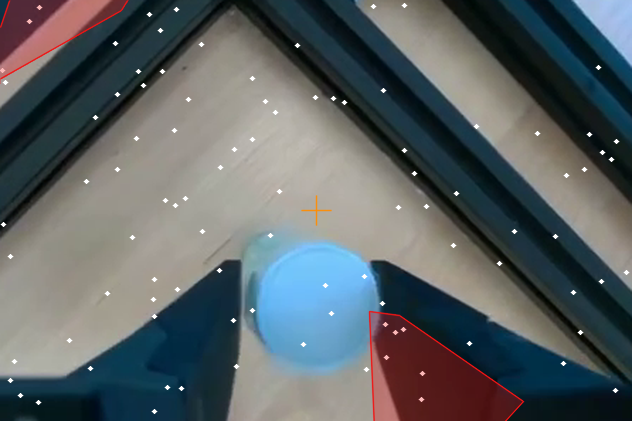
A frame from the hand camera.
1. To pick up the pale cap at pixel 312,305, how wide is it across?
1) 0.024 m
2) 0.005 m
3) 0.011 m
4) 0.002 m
1)
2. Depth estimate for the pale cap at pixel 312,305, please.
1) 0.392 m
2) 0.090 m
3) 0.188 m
2)
